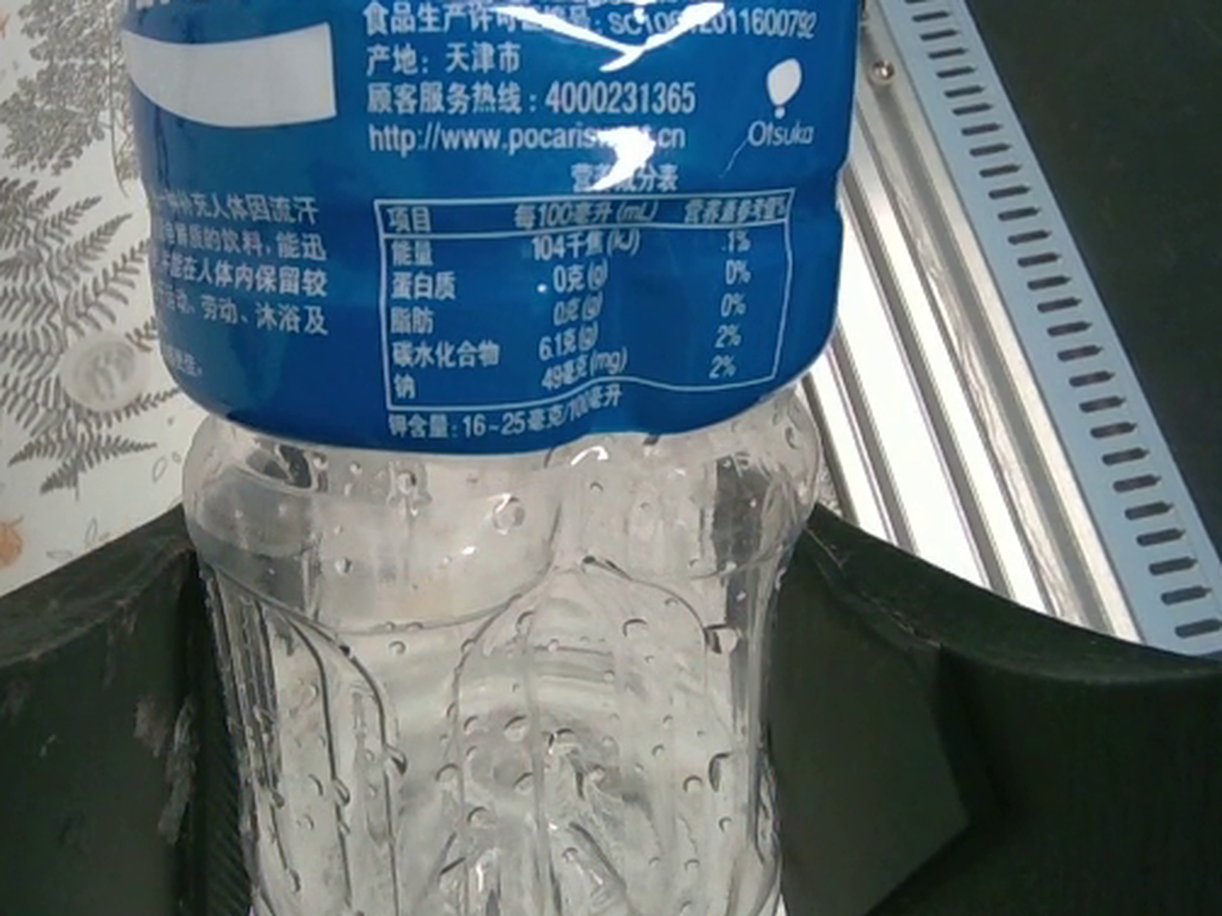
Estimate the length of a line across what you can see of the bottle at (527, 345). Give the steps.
True size: about 5.4 cm
Opposite edges: (163, 345), (822, 345)
Size in pixels = 822 - 163 = 659 px
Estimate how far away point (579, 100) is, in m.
0.064
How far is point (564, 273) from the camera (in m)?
0.066
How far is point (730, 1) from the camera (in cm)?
6.7
